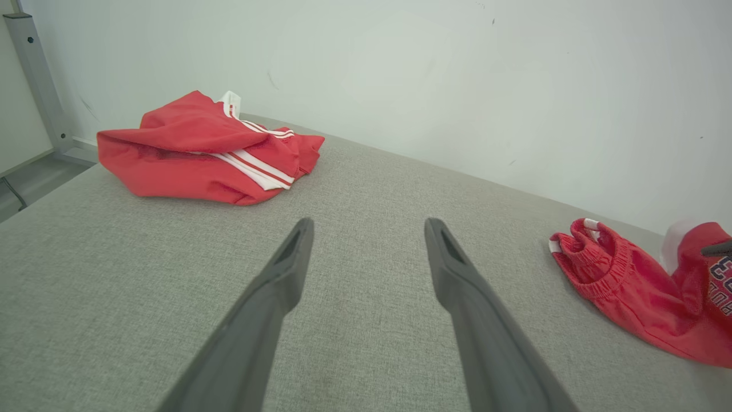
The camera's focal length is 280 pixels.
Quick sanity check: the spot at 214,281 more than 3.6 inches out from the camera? Yes.
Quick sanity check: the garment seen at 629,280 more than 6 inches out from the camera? Yes.
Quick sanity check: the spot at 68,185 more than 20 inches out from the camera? No.
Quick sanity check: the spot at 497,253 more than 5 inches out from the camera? Yes.
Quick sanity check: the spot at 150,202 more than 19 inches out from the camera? No.
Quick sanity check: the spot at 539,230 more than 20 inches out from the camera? No.
